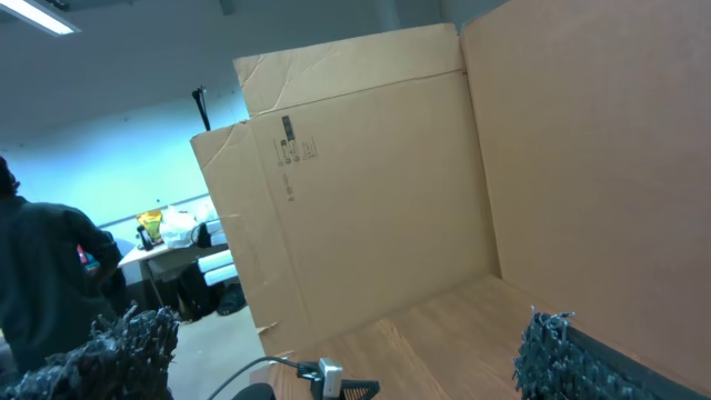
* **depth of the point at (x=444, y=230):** 117.1cm
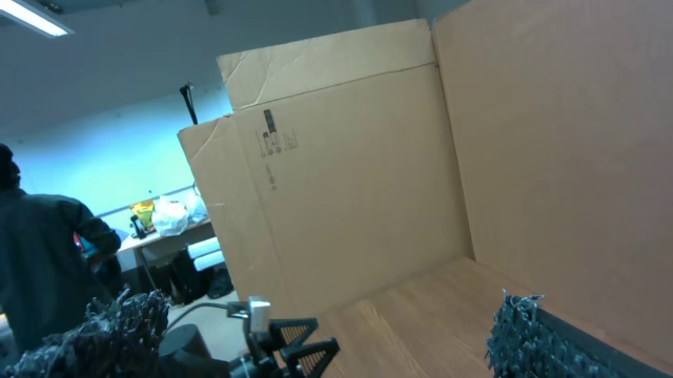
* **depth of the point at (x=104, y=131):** 401.3cm
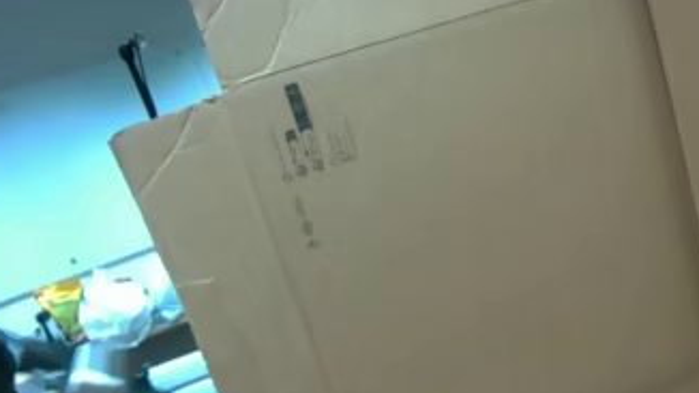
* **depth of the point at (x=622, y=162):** 110.2cm
